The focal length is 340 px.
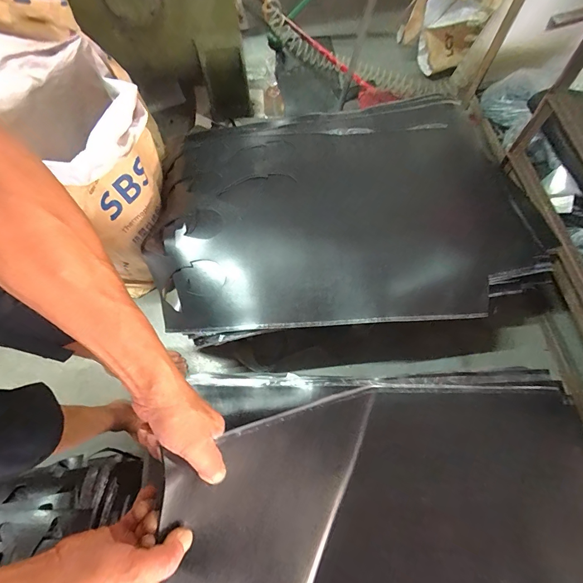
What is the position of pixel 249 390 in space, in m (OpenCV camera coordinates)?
(-0.091, 0.219, 0.748)

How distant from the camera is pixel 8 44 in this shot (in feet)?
2.289

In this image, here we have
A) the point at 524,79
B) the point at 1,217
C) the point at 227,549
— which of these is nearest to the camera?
the point at 1,217

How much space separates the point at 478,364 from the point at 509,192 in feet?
1.588

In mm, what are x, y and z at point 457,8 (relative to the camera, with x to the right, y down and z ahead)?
(523, -890, 1069)

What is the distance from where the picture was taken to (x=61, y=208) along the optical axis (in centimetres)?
29.1

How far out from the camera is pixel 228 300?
812 mm

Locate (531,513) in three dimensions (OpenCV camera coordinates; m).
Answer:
(0.446, 0.412, 0.633)

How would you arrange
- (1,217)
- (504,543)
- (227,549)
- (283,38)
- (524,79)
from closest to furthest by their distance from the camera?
1. (1,217)
2. (227,549)
3. (504,543)
4. (524,79)
5. (283,38)

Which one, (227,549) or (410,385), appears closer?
(227,549)

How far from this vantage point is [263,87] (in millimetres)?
1452

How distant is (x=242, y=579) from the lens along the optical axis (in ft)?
1.455

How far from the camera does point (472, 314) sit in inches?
32.40

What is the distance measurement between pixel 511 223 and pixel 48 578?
106.4 centimetres

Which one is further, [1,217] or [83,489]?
[83,489]

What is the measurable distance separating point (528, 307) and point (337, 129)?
77.9 cm

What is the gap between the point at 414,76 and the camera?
1.420 m

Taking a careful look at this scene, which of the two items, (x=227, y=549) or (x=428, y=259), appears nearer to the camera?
(x=227, y=549)

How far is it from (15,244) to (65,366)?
2.998 feet

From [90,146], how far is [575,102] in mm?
1134

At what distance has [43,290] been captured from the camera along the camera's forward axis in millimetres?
290

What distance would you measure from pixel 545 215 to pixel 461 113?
38.0 centimetres

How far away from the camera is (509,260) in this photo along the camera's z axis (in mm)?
854
